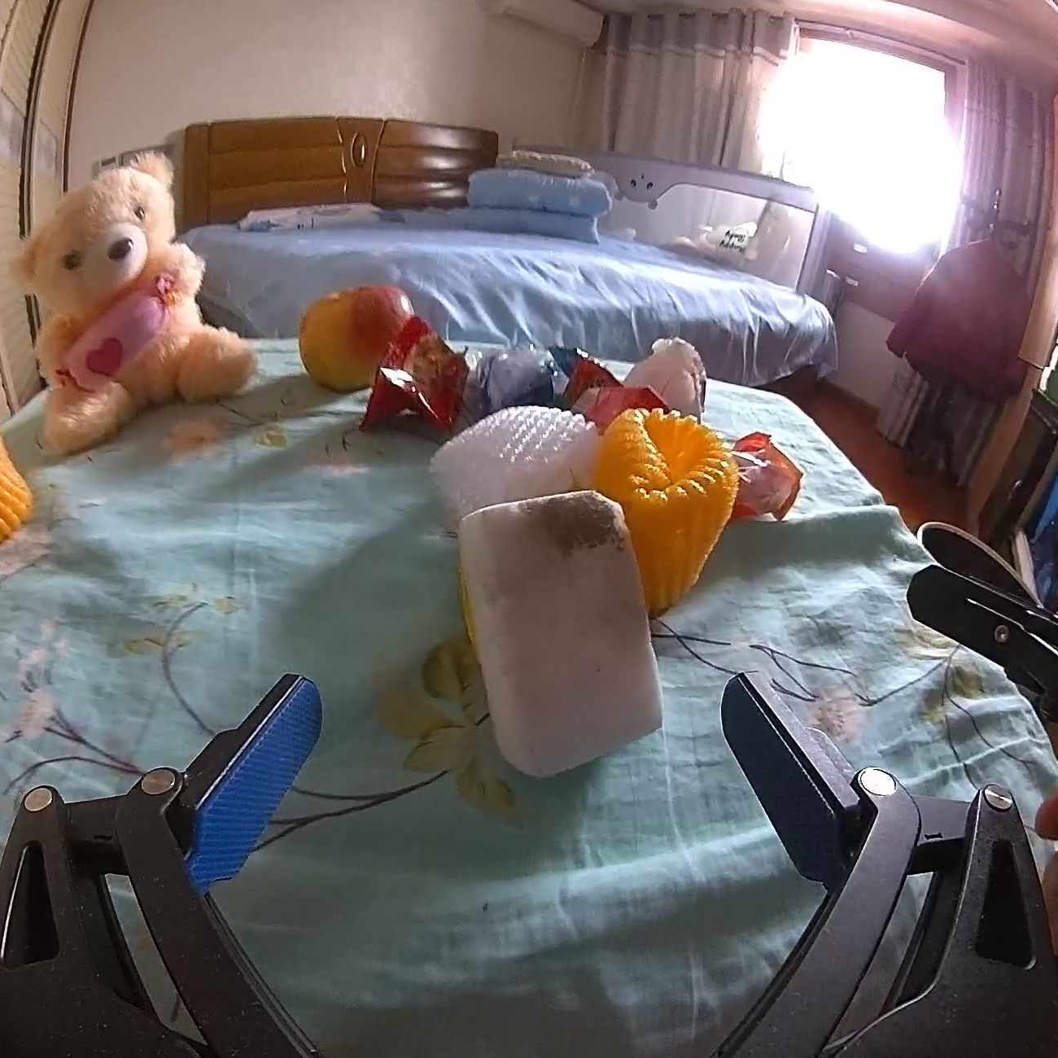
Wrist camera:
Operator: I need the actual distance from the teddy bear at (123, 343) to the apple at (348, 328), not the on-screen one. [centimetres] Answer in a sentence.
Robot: The segment joining the teddy bear at (123, 343) and the apple at (348, 328) has a length of 17.0 cm.
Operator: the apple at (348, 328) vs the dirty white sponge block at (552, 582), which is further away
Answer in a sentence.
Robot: As for the apple at (348, 328) and the dirty white sponge block at (552, 582), the farther away is the apple.
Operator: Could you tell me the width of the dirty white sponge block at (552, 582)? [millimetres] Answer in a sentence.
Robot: The dirty white sponge block at (552, 582) is approximately 51 mm in width.
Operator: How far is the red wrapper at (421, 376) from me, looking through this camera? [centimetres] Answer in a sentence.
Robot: The red wrapper at (421, 376) is at a depth of 32.2 cm.
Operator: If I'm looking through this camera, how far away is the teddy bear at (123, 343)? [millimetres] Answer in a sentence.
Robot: Along the camera's viewing axis, the teddy bear at (123, 343) is 250 mm out.
